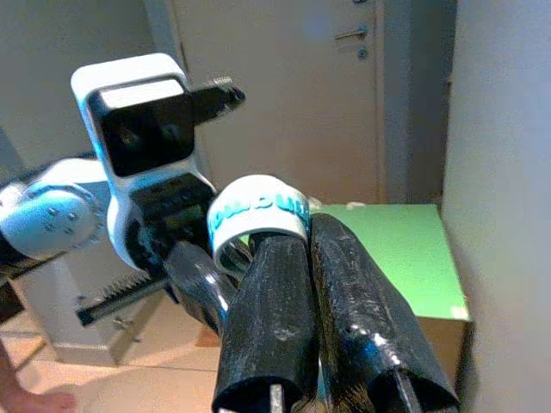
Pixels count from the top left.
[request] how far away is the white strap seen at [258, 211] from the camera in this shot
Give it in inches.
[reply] The camera sees the white strap seen at [258, 211] at a depth of 3.4 in.
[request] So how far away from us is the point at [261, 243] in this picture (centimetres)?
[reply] The point at [261, 243] has a depth from the camera of 8.2 cm.
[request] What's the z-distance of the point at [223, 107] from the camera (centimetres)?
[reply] Along the camera's viewing axis, the point at [223, 107] is 18.0 cm out.
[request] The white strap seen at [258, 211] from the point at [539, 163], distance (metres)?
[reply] The segment joining the white strap seen at [258, 211] and the point at [539, 163] has a length of 0.484 m.
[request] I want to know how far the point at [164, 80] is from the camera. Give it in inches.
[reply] Looking through the camera, the point at [164, 80] is about 6.0 in away.
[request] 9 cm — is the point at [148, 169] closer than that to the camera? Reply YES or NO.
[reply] NO
